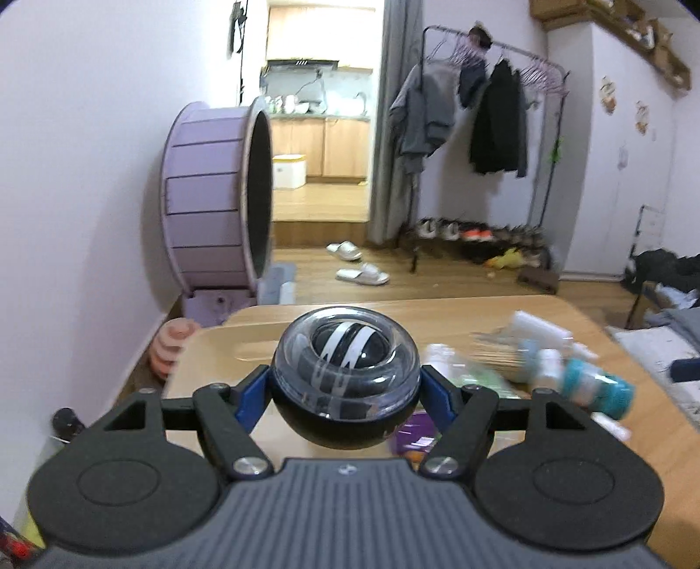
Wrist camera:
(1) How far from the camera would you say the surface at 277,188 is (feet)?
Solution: About 9.9 feet.
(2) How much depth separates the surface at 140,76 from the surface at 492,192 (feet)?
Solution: About 4.2 feet.
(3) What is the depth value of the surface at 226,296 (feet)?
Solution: About 3.8 feet.
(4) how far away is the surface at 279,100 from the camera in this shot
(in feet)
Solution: About 10.3 feet.
